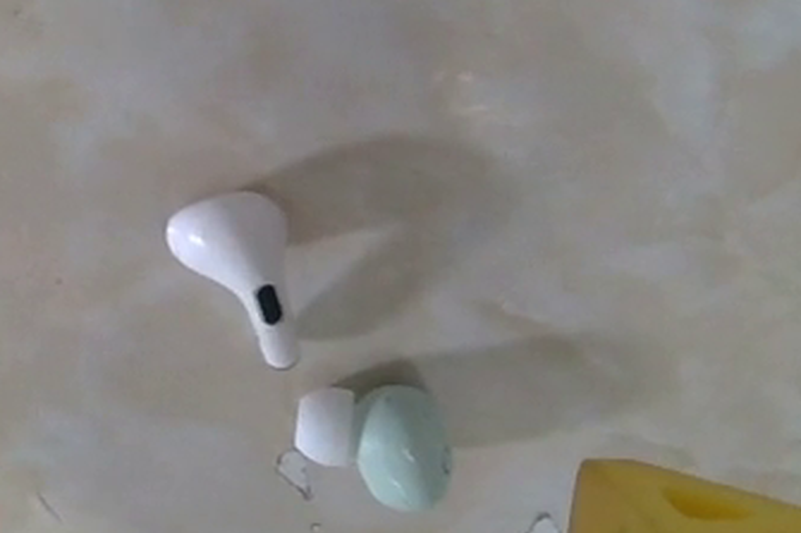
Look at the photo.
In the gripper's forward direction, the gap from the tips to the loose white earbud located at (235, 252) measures 0.047 metres.
